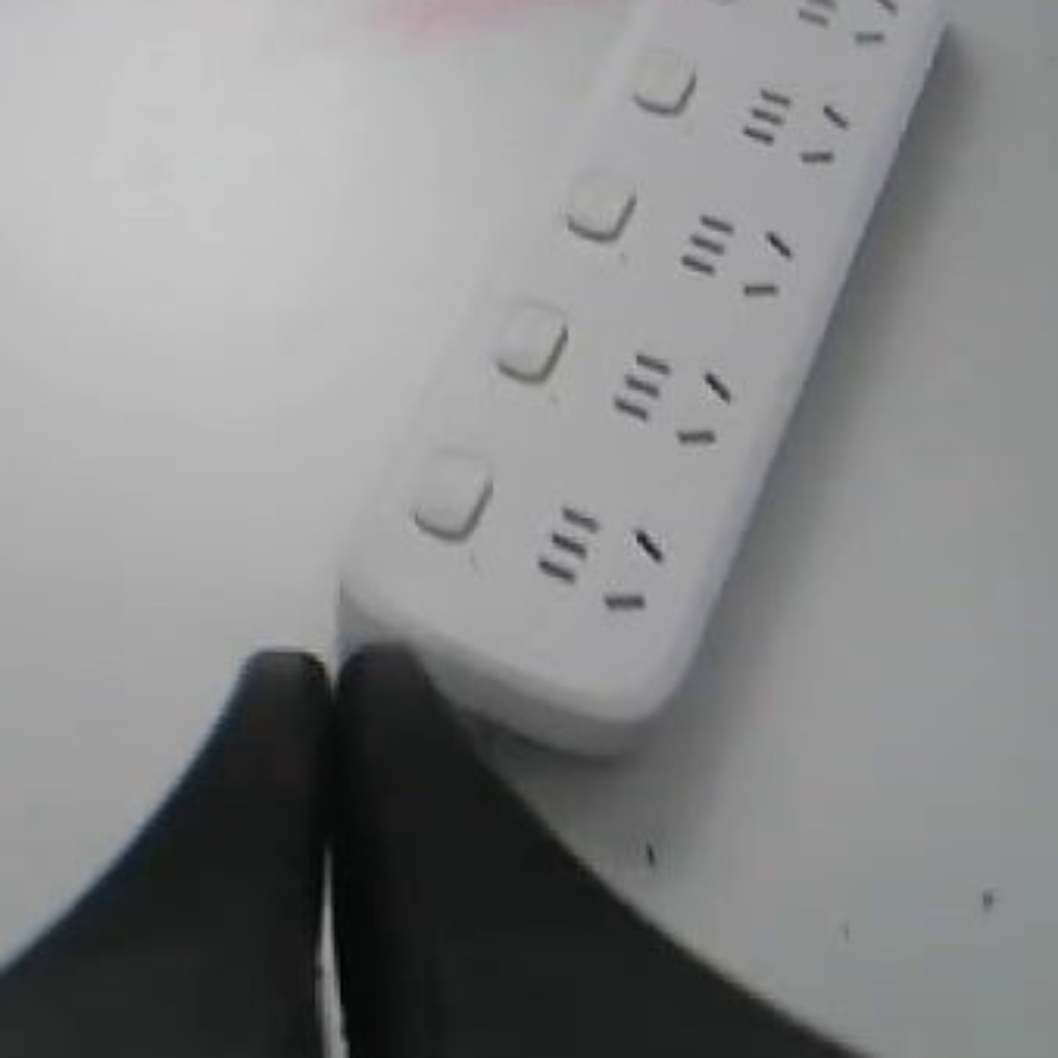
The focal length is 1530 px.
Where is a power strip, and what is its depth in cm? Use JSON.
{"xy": [550, 529], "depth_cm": 30.9}
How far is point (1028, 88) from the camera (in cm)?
40.6
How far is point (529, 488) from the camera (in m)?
0.314
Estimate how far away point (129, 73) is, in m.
0.407
